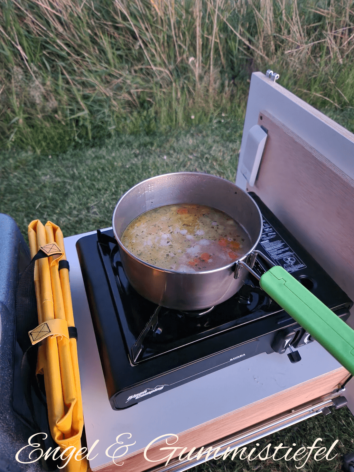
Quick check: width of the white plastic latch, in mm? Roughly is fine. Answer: roughly 30mm
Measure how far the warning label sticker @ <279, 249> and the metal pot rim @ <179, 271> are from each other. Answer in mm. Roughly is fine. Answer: They're about 219mm apart.
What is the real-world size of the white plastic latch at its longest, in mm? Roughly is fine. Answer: Best guess, 103mm.
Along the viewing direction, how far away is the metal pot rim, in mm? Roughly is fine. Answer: Looks like 443mm.
